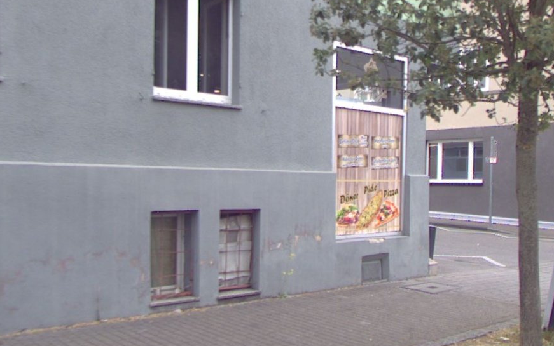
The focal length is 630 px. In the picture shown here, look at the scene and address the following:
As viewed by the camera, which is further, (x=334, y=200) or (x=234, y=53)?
(x=334, y=200)

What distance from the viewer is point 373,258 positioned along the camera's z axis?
9.58m

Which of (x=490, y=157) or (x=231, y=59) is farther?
(x=490, y=157)

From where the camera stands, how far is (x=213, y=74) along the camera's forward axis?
8264 mm

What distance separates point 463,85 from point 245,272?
388 cm

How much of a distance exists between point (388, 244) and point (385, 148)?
4.67ft

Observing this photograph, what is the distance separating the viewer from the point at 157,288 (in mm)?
7115

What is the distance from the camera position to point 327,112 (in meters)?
8.92

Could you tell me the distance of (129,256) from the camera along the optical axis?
21.9ft

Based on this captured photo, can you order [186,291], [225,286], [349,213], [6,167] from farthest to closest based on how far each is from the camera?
[349,213]
[225,286]
[186,291]
[6,167]

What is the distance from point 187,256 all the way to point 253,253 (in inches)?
36.5

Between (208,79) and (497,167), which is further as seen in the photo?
(497,167)

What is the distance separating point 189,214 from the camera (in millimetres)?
7436

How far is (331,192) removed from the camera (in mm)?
8790

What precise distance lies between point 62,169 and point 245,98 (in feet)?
8.56

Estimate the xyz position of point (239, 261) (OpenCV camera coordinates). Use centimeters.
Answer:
(-47, 107, 788)

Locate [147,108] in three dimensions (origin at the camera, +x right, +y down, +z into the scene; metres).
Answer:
(-1.43, -0.68, 6.91)

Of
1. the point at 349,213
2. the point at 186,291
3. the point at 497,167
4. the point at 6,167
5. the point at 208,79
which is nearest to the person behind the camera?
the point at 6,167

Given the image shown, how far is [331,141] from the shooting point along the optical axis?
8.96 meters

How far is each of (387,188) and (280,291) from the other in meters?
2.74

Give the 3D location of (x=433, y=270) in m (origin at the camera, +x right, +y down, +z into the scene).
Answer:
(2.58, 1.57, 10.55)

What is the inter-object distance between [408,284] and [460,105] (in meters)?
4.84

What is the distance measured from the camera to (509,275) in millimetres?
10620
